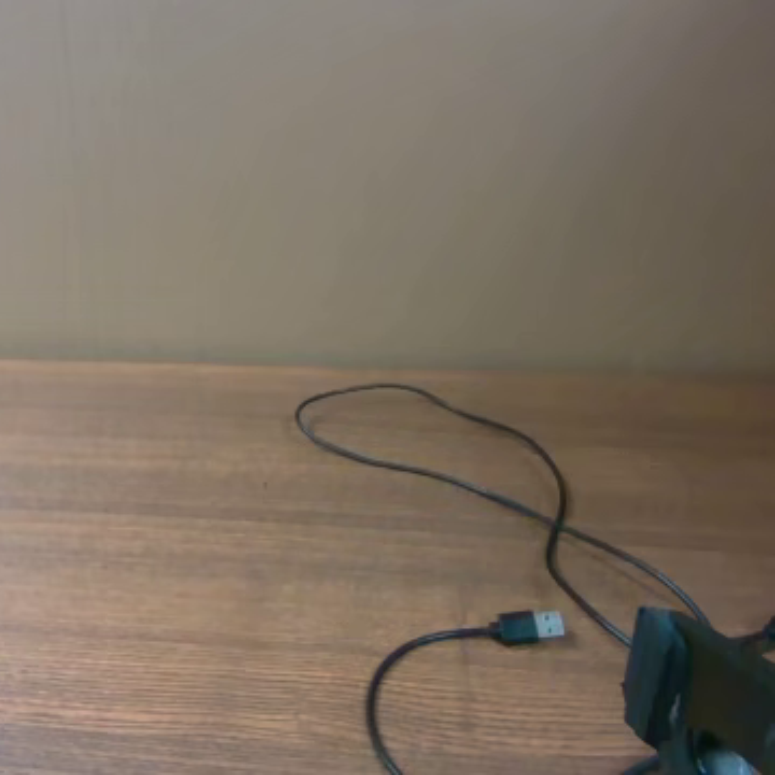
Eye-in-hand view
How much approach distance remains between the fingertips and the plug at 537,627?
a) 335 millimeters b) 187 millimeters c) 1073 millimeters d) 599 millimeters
b
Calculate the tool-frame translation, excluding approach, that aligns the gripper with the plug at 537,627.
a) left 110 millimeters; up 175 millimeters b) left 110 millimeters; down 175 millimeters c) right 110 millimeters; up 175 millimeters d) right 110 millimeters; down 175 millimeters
d
